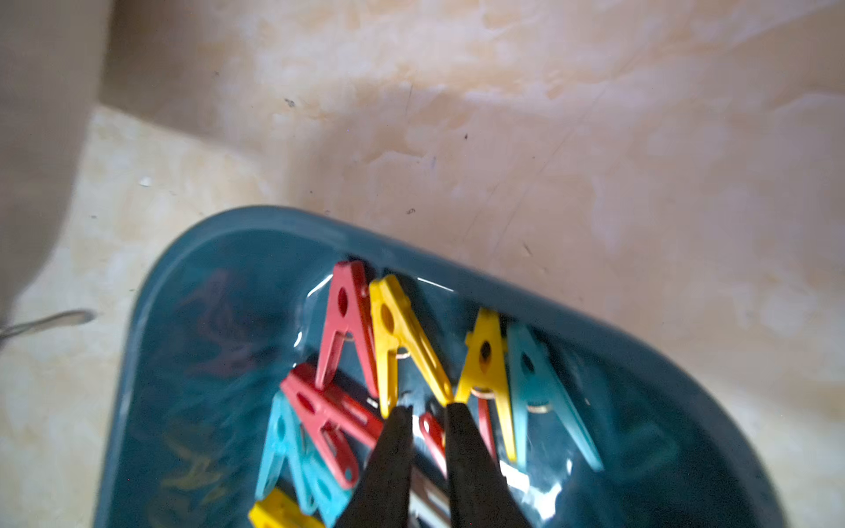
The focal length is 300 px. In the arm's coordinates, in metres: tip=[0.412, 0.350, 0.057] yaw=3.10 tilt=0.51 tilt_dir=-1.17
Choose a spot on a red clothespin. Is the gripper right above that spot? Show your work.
Red clothespin: at (432, 441)
Going straight down, the gripper lands at: (450, 393)
Offset right in the picture ≈ -0.009 m
Offset up in the picture ≈ -0.023 m
Picture right, in the arm's axes = (cos(yaw), sin(yaw)) = (cos(3.10), sin(3.10)) = (-0.999, 0.042)
Picture up, in the arm's axes = (-sin(yaw), cos(yaw)) = (-0.042, -0.999)
Move = offset right × picture right + offset up × picture up = -0.009 × (-0.999, 0.042) + (-0.023) × (-0.042, -0.999) = (0.010, 0.023) m
Target = tip + move = (0.412, 0.350) + (0.010, 0.023) = (0.422, 0.373) m
Length of the move = √(0.010² + 0.023²) = 0.025 m
Lined up (within 0.02 m)? 0.025 ≥ 0.02, so no
